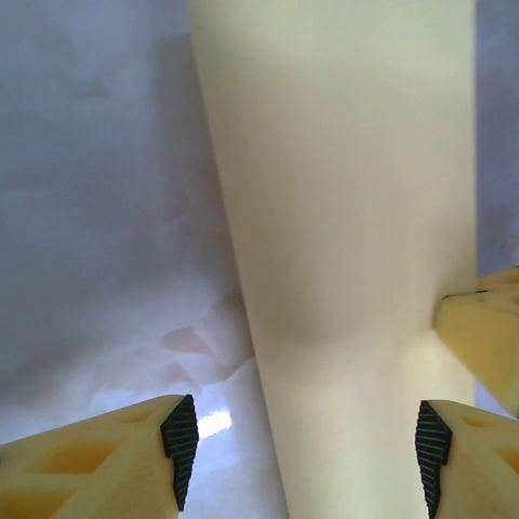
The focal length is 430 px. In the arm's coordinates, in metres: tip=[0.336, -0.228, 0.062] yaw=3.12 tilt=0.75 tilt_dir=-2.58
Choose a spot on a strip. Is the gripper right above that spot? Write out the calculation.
Strip: pixel (333, 162)
Going straight down, the gripper lands at: (216, 367)
Error right in the picture ~ 0.025 m
Error up in the picture ~ 0.061 m
Picture right, in the arm's axes = (cos(yaw), sin(yaw)) = (cos(3.12), sin(3.12)) = (-1.000, 0.022)
Picture up, in the arm's axes = (-sin(yaw), cos(yaw)) = (-0.022, -1.000)
Move = error right * picture right + error up * picture up = 0.025 * (-1.000, 0.022) + 0.061 * (-0.022, -1.000) = (-0.026, -0.060) m
New position = tip + move = (0.336, -0.228) + (-0.026, -0.060) = (0.310, -0.288) m
Distance to move = sqrt((-0.026)**2 + (-0.060)**2) = 0.065 m
Lined up (within 0.02 m)? 0.065 >= 0.02, so no
